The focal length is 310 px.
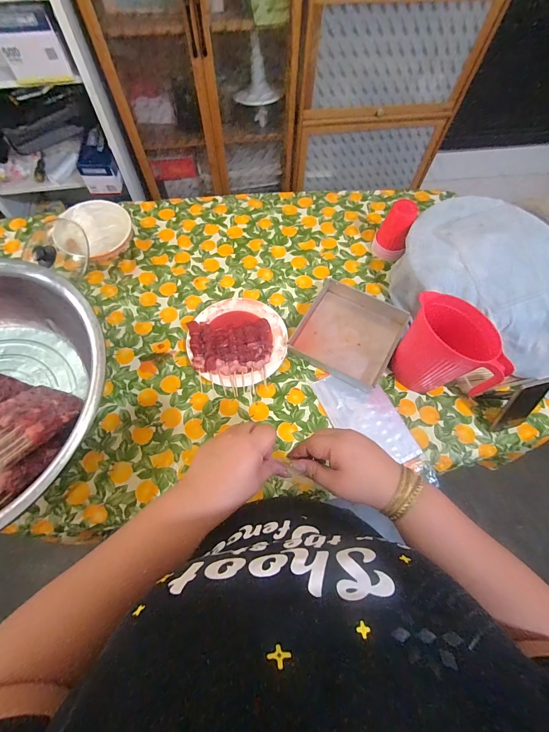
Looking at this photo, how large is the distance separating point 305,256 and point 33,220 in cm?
81.1

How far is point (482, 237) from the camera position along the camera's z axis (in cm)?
73.6

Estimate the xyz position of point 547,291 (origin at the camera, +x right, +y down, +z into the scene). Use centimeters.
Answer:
(61.8, -17.0, 71.0)

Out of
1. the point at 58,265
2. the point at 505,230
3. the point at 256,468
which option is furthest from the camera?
the point at 58,265

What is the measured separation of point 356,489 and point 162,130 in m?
1.32

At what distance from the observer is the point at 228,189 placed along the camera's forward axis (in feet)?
4.24

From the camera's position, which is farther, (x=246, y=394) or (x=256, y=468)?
(x=246, y=394)

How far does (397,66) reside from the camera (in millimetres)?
994

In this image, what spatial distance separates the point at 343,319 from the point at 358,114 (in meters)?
0.82

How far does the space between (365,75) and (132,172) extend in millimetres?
883

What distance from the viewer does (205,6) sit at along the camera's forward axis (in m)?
0.82

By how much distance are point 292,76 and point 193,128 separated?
1.301 feet

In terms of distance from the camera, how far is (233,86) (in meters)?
1.02

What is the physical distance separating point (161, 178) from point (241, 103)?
403 millimetres

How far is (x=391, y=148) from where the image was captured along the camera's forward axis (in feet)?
4.06

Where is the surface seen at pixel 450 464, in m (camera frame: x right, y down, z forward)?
(0.398, 0.224, 0.710)

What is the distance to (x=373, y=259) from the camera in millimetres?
922

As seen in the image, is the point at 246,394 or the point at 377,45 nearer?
the point at 246,394

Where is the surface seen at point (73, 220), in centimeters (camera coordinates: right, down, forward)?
(-52.2, -37.8, 81.4)

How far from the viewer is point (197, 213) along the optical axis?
0.98m

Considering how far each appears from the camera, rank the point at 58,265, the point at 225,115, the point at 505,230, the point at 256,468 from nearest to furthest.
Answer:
the point at 256,468 < the point at 505,230 < the point at 58,265 < the point at 225,115

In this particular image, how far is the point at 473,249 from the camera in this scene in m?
0.72

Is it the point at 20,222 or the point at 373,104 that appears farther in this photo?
the point at 373,104
